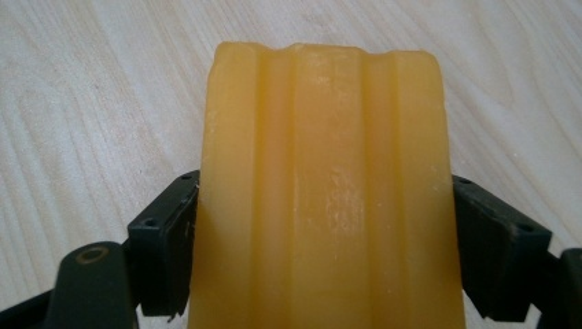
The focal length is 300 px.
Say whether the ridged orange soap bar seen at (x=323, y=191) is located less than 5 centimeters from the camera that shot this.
No
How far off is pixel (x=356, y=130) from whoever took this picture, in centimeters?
The depth is 8.1 centimeters.
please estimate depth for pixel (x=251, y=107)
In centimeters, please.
I'd estimate 8.2 centimeters.
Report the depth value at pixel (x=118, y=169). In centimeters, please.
11.1 centimeters, roughly.
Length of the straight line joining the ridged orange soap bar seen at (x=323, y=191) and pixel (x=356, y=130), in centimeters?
Around 1.9 centimeters.
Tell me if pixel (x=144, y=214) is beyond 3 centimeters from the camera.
Yes
